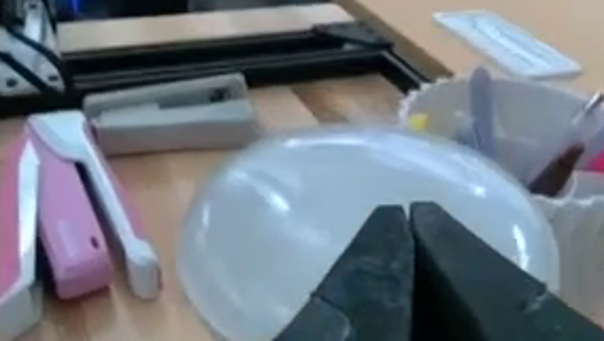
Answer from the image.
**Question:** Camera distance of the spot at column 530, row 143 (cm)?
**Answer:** ~34.4 cm

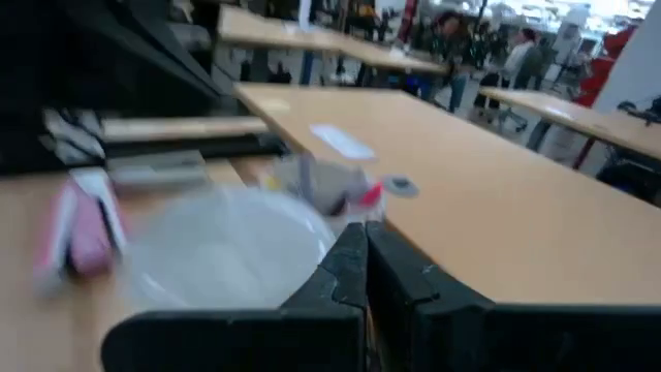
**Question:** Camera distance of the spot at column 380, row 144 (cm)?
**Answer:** ~81.1 cm

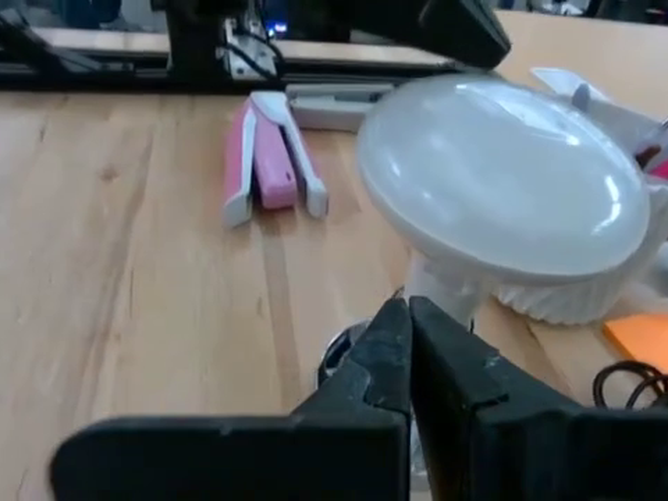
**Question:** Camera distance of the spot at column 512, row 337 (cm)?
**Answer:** ~29.7 cm

